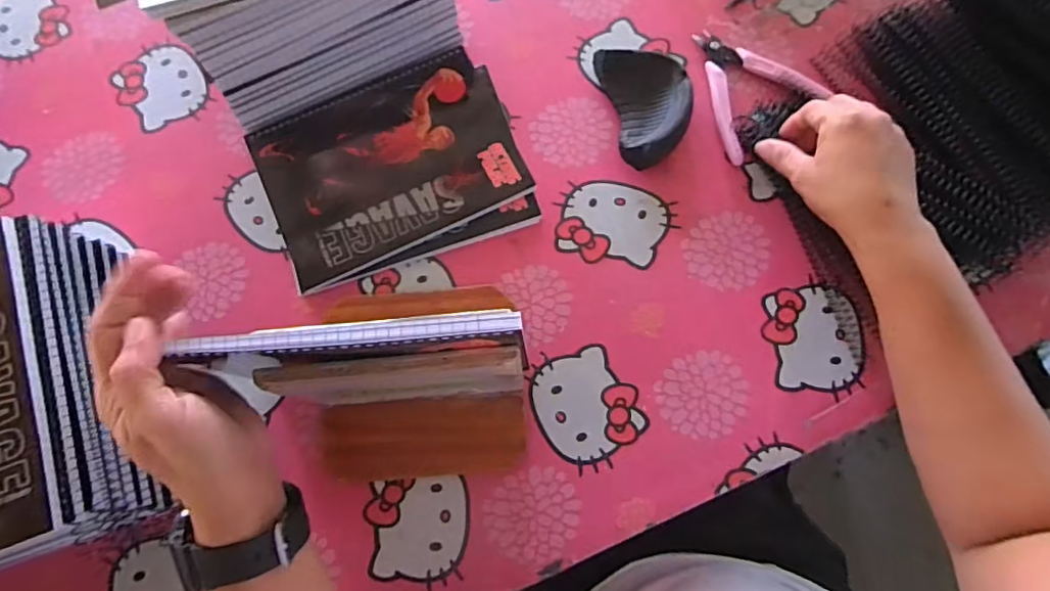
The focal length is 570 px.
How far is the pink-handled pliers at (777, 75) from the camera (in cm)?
47.1
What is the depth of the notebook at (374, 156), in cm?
46.7
